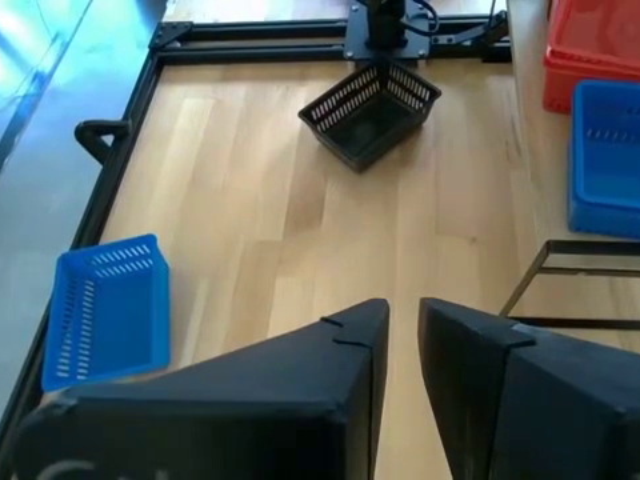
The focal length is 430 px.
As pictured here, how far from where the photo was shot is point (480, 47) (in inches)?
25.48

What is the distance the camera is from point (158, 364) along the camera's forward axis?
1.596 feet

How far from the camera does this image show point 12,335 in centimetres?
154.8

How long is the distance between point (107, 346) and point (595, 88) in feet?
1.86

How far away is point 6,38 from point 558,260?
303.0 cm

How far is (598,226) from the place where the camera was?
0.30m

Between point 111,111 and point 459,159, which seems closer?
point 459,159

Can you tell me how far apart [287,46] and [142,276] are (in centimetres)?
44.6

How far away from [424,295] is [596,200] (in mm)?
238

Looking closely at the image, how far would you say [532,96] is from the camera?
416mm

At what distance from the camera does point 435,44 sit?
664mm

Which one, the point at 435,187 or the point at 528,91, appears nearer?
the point at 528,91

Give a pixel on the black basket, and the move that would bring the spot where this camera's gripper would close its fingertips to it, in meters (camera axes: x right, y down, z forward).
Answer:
(371, 114), offset (0.057, -0.209, 0.536)

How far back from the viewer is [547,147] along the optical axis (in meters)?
0.38

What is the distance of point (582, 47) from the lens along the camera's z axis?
0.38 metres

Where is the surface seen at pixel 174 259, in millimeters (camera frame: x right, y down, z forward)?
(-185, 25, 574)

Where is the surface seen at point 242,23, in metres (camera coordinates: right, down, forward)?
(-0.135, -0.382, 0.777)

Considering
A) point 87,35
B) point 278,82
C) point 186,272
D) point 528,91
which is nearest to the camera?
point 528,91
